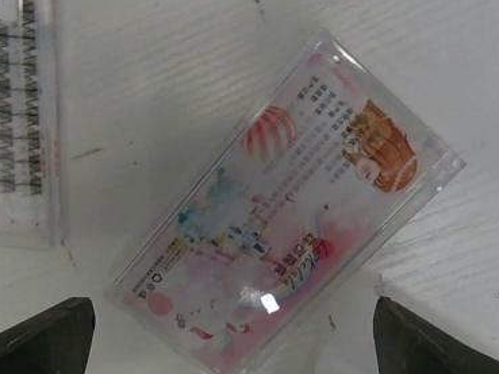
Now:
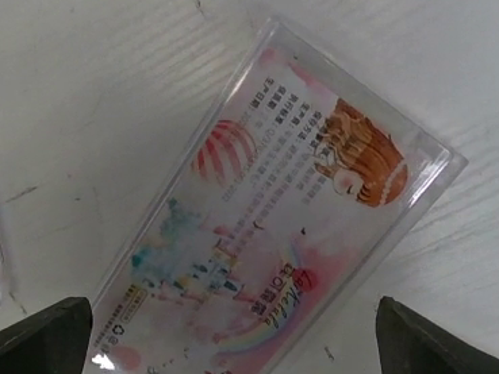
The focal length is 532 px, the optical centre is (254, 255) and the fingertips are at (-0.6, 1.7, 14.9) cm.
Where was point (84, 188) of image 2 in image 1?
[142, 154]
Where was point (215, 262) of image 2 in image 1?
[249, 226]
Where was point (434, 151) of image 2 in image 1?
[440, 152]
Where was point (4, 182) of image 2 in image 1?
[74, 142]
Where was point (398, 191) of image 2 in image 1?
[407, 180]
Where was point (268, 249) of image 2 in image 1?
[294, 219]
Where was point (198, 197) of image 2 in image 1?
[242, 169]
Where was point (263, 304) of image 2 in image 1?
[284, 266]
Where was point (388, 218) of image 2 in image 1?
[396, 203]
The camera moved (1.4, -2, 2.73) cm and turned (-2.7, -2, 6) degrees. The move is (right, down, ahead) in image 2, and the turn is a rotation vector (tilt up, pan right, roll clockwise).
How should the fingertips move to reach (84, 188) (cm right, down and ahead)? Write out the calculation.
Same point in image 1: (142, 154)
Lens distortion: small
With the camera's turn undone = (142, 154) rotated by (2.7, 2, -6) degrees = (149, 140)
Parallax in x = 149 - 84 = 65 px
Pixels from centre = 149 - 254 = -105 px
Depth = (focal length * move right - pixels from centre * move ahead) / parallax = (532 * 1.4 - (-105) * 2.73) / 65 = (744.8 - (-286.65)) / 65 = 1031.45 / 65 = 15.9 cm
Right of the camera = (x - centre x) * depth / focal length = (84 - 254) * 15.9 / 532 = -5.1 cm
Down from the camera = (y - centre y) * depth / focal length = (188 - 255) * 15.9 / 532 = -2.0 cm
Offset = (right, down, depth) - fingertips = (-5.1, -2.0, 15.9) - (-0.6, 1.7, 14.9) = (-4.5, -3.7, 1.0) cm
Would closing now pinch that exact spot? no
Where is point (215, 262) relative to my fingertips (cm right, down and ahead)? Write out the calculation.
Same point in image 1: (249, 226)
Lens distortion: small
With the camera's turn undone = (249, 226) rotated by (2.7, 2, -6) degrees = (263, 201)
Parallax in y = 201 - 262 = -61 px
Pixels from centre = 201 - 255 = -54 px
Depth = (focal length * move down - pixels from centre * move ahead) / parallax = (532 * (-2) - (-54) * 2.73) / (-61) = (-1064 - (-147.42)) / (-61) = -916.58 / (-61) = 15.0 cm
Right of the camera = (x - centre x) * depth / focal length = (215 - 254) * 15.0 / 532 = -1.1 cm
Down from the camera = (y - centre y) * depth / focal length = (262 - 255) * 15.0 / 532 = 0.2 cm
Offset = (right, down, depth) - fingertips = (-1.1, 0.2, 15.0) - (-0.6, 1.7, 14.9) = (-0.5, -1.5, 0.1) cm
Would closing now pinch that exact spot? maybe
